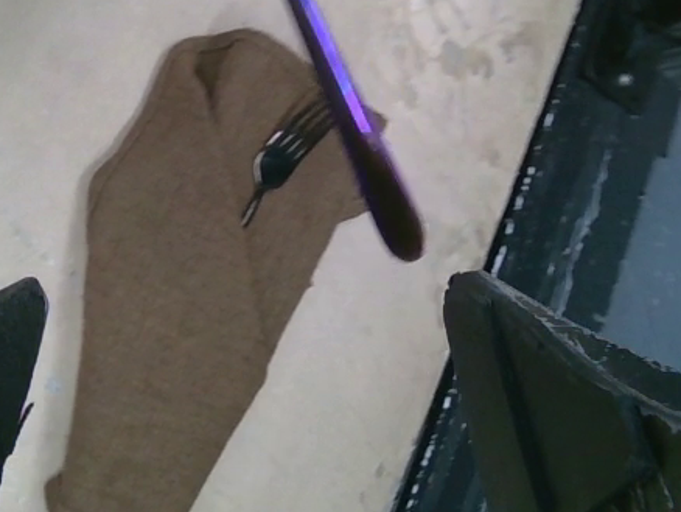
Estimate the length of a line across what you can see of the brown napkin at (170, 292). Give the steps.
Real size ≈ 25.7 cm
Edge pixels: (48, 505), (303, 63)
Apparent size = √((303 − 48)² + (505 − 63)²) = 510 px
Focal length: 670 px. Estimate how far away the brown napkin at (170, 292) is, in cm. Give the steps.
Depth = focal length × real size ÷ apparent size = 670 × 25.7 ÷ 510 = 33.8 cm
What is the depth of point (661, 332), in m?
0.525
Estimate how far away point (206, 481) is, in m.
0.340
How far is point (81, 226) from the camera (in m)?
0.346
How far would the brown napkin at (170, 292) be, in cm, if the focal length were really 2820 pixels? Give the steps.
Depth = focal length × real size ÷ apparent size = 2820 × 25.7 ÷ 510 = 142.1 cm
